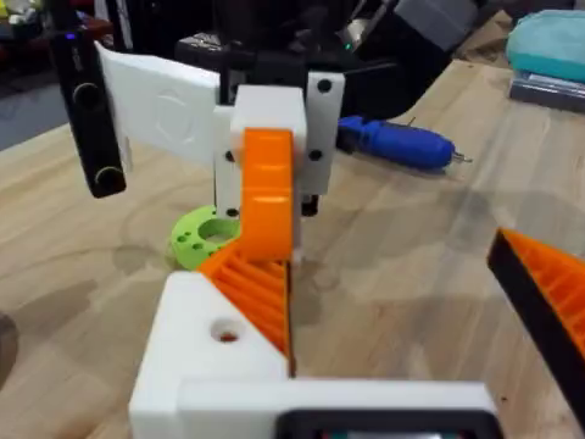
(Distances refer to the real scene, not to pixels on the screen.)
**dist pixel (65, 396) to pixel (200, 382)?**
0.26 meters

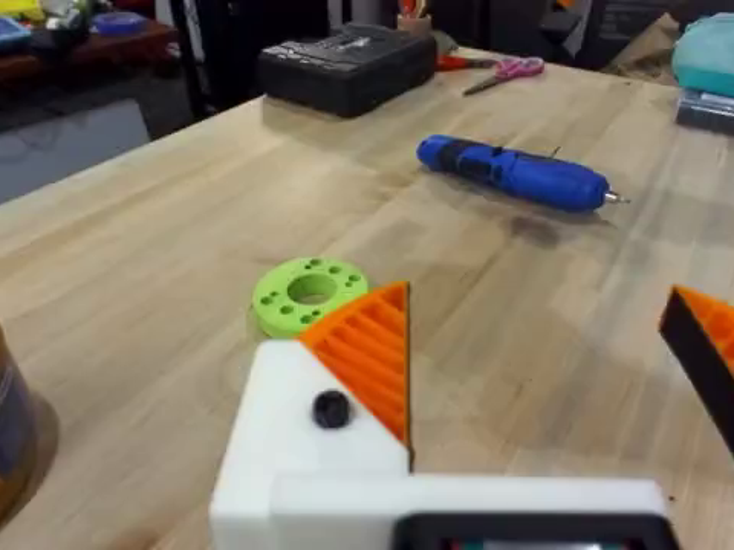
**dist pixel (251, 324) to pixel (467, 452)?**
0.19 meters

